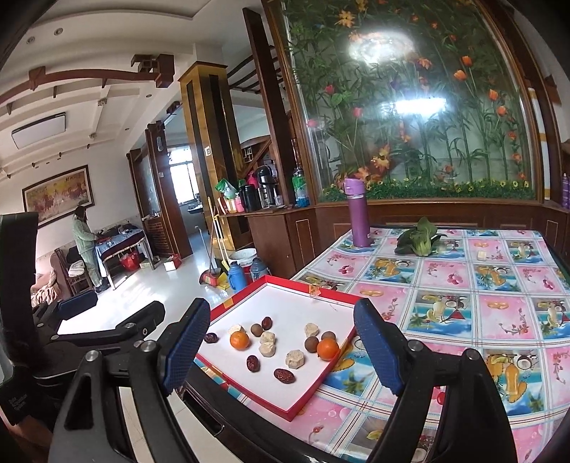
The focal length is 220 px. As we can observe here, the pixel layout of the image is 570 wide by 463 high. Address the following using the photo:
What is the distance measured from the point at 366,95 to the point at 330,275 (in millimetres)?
1345

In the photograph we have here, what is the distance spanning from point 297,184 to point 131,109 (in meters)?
3.472

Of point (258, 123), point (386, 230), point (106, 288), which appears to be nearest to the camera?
point (386, 230)

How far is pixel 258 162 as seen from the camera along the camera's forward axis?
2248mm

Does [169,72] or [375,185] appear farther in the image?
[169,72]

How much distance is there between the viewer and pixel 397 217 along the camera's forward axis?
132.9 centimetres

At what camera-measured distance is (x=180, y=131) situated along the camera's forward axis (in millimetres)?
4536

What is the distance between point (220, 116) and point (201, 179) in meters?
0.736

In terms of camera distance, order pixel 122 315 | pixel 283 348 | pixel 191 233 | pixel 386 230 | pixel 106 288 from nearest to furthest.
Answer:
pixel 283 348 < pixel 386 230 < pixel 122 315 < pixel 106 288 < pixel 191 233

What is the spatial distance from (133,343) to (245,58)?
12.038 feet

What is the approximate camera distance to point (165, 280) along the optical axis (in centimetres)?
268.4

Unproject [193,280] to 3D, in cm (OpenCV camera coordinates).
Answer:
(-115.2, 60.3, 256.0)

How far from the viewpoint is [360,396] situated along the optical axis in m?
0.211

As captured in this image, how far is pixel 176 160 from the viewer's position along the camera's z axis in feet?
15.971

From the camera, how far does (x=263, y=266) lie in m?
1.849

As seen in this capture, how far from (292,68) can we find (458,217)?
5.399 ft

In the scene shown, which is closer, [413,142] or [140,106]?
[413,142]

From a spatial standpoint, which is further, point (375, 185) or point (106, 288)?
point (106, 288)

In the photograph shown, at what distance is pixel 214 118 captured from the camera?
205.9 cm

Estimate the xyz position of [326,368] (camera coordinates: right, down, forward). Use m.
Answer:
(0.056, 0.179, 0.246)

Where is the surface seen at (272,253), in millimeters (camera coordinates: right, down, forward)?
(-109, 188, 1909)

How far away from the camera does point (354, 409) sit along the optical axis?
7.62 inches

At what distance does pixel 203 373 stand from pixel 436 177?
1.565 m
